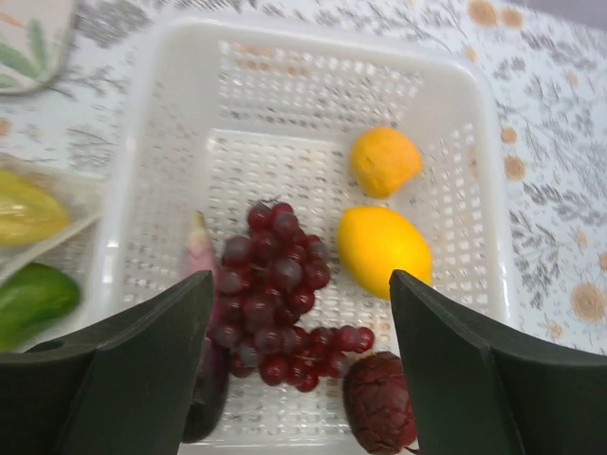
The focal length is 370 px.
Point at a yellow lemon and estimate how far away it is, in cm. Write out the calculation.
Pixel: (380, 244)
Edges: (343, 263), (420, 234)
Size in the image = √((420 − 343)² + (263 − 234)²) = 82 px
Physical size ≈ 6.5 cm
Distance from the camera = focal length × physical size / size in the image = 370 × 6.5 / 82 = 29.3 cm
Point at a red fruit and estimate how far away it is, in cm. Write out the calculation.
Pixel: (275, 365)
Edges: (274, 354), (274, 385)
Size in the image = 385 − 354 = 31 px
Physical size ≈ 2.2 cm
Distance from the camera = focal length × physical size / size in the image = 370 × 2.2 / 31 = 26.3 cm
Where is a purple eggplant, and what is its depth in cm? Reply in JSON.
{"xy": [210, 395], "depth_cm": 25.6}
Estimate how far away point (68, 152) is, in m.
0.322
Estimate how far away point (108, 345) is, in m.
0.076
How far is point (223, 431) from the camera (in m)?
0.294
